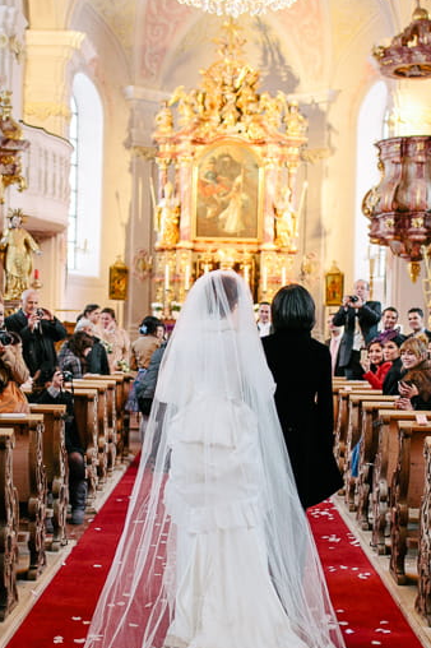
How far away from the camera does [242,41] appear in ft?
69.3

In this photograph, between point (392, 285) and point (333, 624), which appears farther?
point (392, 285)

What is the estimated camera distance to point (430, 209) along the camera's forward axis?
14.8 metres

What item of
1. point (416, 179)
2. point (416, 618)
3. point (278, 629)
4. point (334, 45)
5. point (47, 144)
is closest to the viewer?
point (278, 629)

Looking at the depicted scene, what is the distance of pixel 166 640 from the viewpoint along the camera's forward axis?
4.63 meters

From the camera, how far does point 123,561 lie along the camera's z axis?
474cm

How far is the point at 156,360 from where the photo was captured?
383 inches

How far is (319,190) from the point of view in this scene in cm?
2336

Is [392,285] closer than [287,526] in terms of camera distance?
No

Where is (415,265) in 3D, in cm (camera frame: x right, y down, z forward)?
(287, -83, 1561)

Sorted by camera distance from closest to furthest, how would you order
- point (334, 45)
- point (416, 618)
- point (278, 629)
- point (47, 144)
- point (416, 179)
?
1. point (278, 629)
2. point (416, 618)
3. point (416, 179)
4. point (47, 144)
5. point (334, 45)

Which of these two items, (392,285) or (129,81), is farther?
(129,81)

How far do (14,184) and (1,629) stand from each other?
12168 millimetres

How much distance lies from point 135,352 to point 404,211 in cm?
495

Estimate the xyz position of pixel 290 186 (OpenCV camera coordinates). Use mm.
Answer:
(1515, -2778, 22099)

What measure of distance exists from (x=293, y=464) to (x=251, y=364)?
662 mm

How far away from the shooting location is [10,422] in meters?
6.32

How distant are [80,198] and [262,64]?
5.00 m

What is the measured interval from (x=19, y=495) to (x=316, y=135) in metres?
17.9

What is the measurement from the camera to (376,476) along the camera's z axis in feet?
24.9

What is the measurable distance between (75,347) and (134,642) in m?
4.70

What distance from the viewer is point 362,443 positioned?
851cm

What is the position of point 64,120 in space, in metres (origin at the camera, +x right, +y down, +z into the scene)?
(-2.74, -3.68, 19.86)
